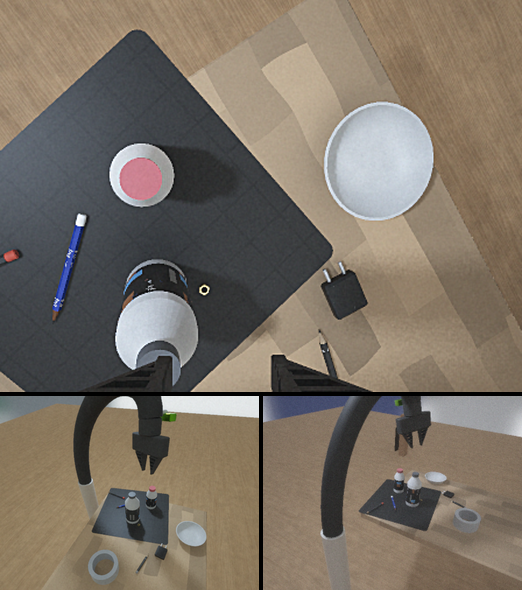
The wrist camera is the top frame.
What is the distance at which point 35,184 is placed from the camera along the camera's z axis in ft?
1.206

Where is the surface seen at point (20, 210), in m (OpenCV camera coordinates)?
(-0.235, 0.015, 0.367)

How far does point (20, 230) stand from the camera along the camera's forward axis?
0.369 metres

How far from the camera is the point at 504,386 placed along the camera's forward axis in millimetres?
546

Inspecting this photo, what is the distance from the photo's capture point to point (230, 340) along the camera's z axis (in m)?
0.440

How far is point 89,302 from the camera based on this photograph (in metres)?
0.394

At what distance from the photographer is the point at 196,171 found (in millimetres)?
408

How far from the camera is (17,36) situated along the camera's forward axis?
3.082 ft

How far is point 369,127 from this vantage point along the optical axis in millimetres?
446

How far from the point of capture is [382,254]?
18.78 inches

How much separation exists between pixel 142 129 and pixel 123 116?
2.3cm

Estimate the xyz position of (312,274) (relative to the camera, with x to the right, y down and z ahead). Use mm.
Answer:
(54, 89, 456)

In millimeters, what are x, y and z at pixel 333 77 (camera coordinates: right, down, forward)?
(73, -123, 436)
